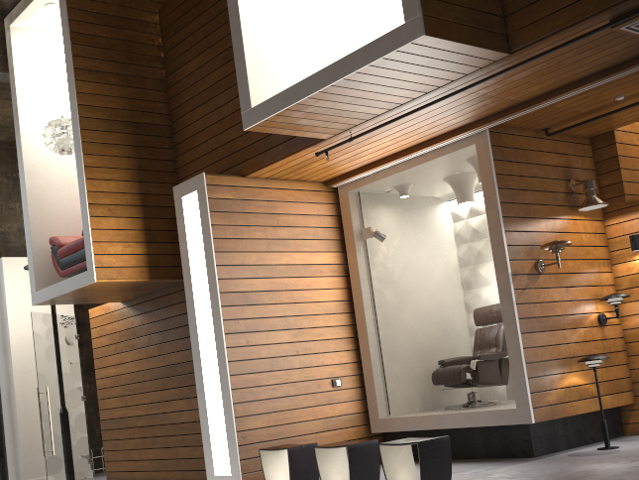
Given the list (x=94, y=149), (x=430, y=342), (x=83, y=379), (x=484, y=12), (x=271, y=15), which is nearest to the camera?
(x=484, y=12)

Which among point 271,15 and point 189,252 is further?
point 189,252

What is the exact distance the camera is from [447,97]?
7.08 meters

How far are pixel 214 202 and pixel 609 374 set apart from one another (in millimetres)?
4225

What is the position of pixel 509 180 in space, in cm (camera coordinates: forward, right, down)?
(835, 175, -55)

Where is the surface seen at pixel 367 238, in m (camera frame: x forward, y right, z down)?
(9.57, 0.51, -0.01)

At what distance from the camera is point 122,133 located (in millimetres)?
9460

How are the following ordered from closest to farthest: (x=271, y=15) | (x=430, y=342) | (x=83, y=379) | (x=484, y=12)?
(x=484, y=12) < (x=271, y=15) < (x=430, y=342) < (x=83, y=379)

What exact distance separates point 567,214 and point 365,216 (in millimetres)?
2097

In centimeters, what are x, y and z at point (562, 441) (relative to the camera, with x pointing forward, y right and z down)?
(835, 228, 190)

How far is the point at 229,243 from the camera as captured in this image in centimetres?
861

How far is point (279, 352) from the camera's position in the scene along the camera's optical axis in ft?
28.7

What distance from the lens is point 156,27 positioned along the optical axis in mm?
10070

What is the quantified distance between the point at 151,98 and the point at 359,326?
11.2 feet

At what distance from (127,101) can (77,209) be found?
5.55 feet

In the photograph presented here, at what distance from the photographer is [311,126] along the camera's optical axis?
756cm

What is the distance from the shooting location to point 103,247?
8997 mm

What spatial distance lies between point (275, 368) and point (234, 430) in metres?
0.81

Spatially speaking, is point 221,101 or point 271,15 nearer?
point 271,15

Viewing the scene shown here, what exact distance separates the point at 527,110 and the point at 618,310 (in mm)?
2314

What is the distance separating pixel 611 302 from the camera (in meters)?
8.76

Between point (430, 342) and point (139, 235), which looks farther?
point (430, 342)

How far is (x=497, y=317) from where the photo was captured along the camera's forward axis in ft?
31.5
